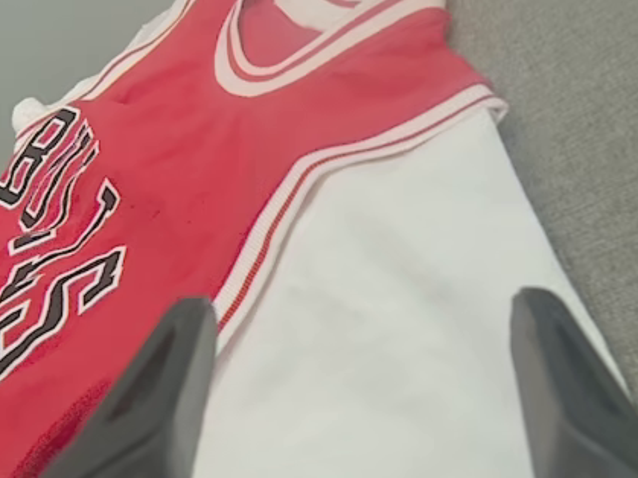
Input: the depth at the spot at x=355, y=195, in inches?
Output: about 7.6 in
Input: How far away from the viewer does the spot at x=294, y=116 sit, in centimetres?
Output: about 25.4 cm
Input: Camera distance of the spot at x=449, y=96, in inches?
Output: about 8.0 in
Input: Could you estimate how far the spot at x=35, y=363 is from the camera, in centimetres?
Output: about 27.0 cm
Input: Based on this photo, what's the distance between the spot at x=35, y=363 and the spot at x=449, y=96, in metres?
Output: about 0.173 m
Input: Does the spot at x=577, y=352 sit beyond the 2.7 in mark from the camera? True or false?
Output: true
